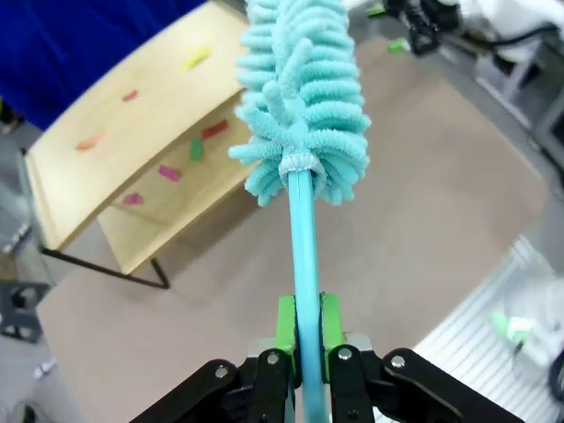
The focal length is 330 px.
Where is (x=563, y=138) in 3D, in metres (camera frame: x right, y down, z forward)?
(1.594, -0.428, 1.380)

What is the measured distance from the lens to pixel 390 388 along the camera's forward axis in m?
0.093

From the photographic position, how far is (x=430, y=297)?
582 millimetres

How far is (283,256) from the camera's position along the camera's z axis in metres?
0.653

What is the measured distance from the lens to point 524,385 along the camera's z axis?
58.8 centimetres

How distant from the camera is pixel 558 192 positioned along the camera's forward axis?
1.462 meters

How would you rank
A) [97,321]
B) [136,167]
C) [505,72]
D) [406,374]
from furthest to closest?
[505,72]
[97,321]
[136,167]
[406,374]

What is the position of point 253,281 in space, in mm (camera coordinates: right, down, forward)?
(-56, 138, 645)

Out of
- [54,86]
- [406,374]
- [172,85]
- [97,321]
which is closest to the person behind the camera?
[406,374]

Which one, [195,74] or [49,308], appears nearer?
[195,74]

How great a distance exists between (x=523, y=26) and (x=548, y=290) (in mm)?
523

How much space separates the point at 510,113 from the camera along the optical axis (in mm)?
1668

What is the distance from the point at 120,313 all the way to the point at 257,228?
36.3cm

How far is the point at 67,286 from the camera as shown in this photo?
0.707 metres

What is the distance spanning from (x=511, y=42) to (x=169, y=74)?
0.621 meters

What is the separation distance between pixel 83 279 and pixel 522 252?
1143 millimetres

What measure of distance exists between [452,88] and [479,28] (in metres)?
0.218

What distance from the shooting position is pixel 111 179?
1.205 feet

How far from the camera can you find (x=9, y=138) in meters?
2.327

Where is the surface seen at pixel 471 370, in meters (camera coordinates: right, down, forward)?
(0.446, 0.372, 0.637)

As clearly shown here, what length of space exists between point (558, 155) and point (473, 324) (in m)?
1.434

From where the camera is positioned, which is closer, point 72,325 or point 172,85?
point 172,85

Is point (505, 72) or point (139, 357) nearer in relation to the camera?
point (139, 357)
